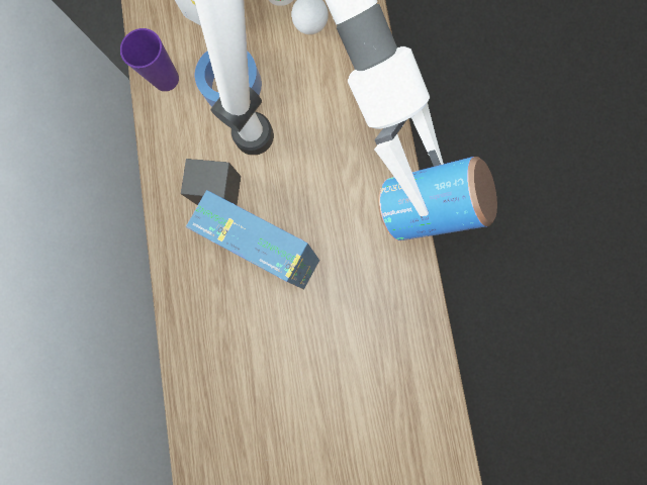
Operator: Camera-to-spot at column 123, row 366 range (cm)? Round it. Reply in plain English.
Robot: It's about 111 centimeters away.
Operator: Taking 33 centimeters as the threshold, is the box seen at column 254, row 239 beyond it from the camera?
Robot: Yes
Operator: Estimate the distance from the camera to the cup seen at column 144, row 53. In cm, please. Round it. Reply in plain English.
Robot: Roughly 88 centimeters from the viewpoint.
